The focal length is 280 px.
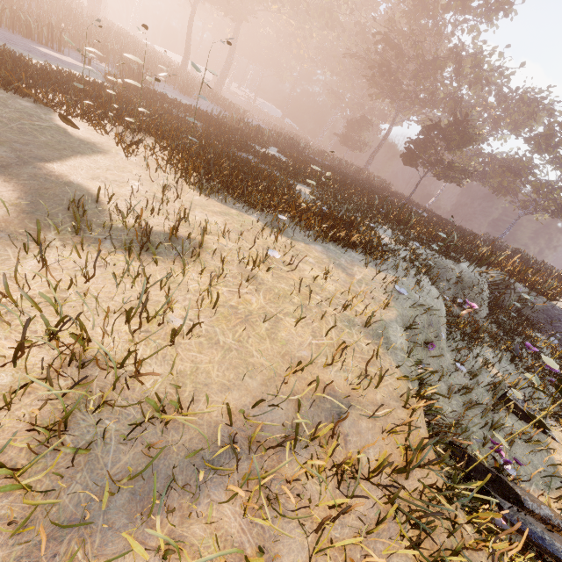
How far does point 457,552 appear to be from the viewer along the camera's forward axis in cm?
218

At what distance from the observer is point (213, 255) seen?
4344 millimetres

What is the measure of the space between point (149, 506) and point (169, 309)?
168 cm

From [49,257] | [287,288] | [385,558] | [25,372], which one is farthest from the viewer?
[287,288]

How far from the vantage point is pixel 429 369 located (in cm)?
382

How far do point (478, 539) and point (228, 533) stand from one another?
2.15 metres

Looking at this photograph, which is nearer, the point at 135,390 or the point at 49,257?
the point at 135,390

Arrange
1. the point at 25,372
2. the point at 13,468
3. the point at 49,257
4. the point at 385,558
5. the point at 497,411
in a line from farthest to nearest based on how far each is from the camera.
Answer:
the point at 497,411
the point at 49,257
the point at 385,558
the point at 25,372
the point at 13,468

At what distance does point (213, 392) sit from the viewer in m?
2.50

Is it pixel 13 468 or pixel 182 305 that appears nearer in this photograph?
pixel 13 468

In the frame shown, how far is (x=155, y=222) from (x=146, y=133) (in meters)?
4.79

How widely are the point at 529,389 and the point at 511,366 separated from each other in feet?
2.76

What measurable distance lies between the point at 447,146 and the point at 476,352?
2533 cm

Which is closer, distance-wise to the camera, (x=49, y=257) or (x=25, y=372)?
(x=25, y=372)

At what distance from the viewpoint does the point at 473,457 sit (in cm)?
361

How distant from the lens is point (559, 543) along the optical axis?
311 cm

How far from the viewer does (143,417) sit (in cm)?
214

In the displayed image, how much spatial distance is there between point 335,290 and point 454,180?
97.3ft

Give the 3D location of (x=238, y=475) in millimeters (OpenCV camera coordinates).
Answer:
(-323, 1475, 2131)

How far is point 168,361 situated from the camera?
2.59 meters

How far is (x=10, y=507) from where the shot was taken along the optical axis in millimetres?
1545

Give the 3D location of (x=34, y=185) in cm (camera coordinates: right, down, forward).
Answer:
(-369, -143, 421)

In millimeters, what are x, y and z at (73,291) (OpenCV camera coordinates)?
(-2188, 116, 2961)
